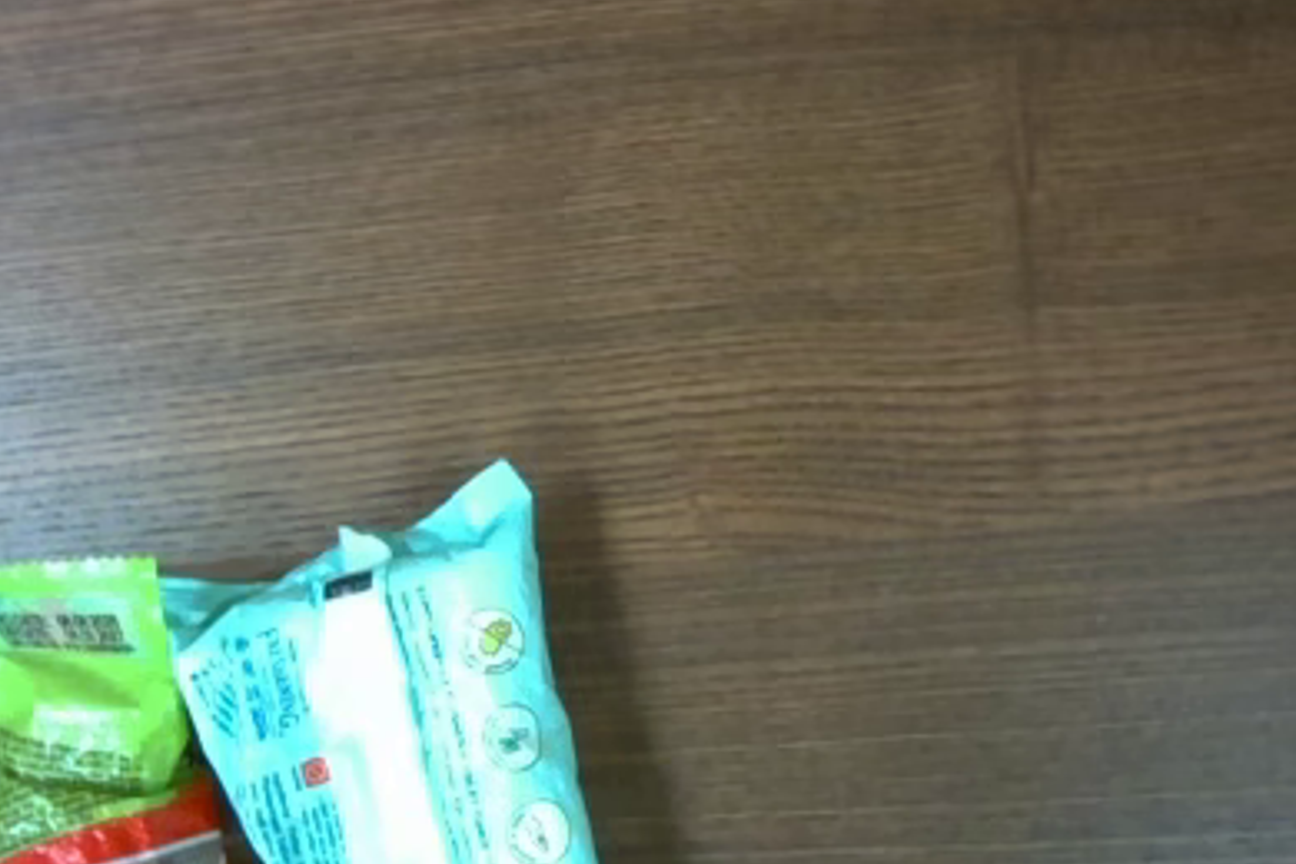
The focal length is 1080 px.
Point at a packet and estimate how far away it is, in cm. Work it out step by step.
Location: (363, 676)
Edge pixels: (259, 855), (572, 774)
Size in the image = √((572 − 259)² + (855 − 774)²) = 323 px
Actual size ≈ 6.4 cm
Distance from the camera = focal length × actual size / size in the image = 1080 × 6.4 / 323 = 21.4 cm
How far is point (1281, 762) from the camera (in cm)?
23.0
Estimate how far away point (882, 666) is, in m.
0.233
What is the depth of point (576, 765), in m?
0.234
